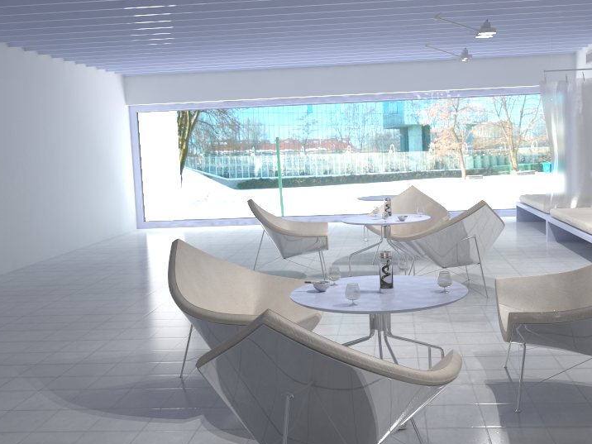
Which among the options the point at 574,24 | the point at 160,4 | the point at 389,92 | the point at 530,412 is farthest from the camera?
the point at 389,92

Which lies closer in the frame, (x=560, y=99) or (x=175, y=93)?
(x=560, y=99)

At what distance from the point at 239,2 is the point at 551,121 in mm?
3983

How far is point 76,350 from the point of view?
4.71 m

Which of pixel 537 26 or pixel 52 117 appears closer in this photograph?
pixel 537 26

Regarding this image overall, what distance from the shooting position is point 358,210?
13309mm

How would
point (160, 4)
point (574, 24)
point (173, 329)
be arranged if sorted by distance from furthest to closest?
1. point (574, 24)
2. point (160, 4)
3. point (173, 329)

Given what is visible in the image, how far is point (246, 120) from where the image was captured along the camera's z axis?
13.4m

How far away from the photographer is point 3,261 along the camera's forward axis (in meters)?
8.06

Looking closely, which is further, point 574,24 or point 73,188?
point 73,188

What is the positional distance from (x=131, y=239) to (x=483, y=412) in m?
8.15

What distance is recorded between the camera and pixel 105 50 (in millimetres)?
8886

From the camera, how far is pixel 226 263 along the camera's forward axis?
4.11m

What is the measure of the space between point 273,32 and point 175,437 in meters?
5.60

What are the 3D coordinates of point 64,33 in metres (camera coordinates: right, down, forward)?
(-2.32, -1.90, 7.52)

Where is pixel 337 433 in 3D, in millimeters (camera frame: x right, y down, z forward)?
(131, 663, 2292)

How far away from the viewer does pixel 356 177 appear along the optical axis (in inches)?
522

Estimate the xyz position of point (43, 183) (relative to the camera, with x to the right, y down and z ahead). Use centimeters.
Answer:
(-304, -46, 901)

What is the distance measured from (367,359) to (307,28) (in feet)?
20.5

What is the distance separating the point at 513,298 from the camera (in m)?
3.80

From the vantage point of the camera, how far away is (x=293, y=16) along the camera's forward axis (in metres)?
7.18

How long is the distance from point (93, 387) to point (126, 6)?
3627 millimetres

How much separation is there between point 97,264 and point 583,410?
624 cm
